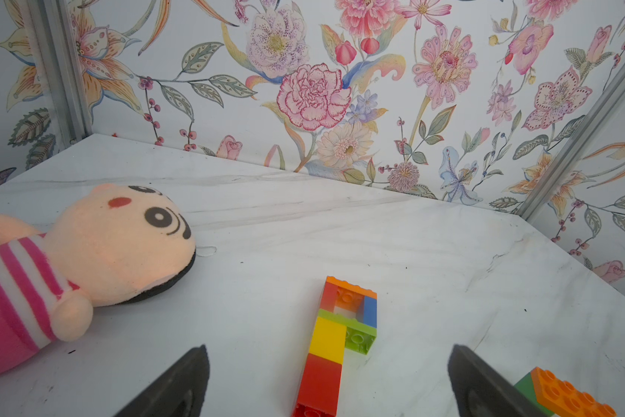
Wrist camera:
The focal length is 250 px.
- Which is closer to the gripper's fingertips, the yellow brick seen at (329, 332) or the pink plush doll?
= yellow brick
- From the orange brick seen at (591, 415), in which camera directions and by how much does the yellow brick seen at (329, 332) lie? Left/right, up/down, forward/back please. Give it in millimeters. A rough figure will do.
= 222 to the left, then 55 up, then 27 forward
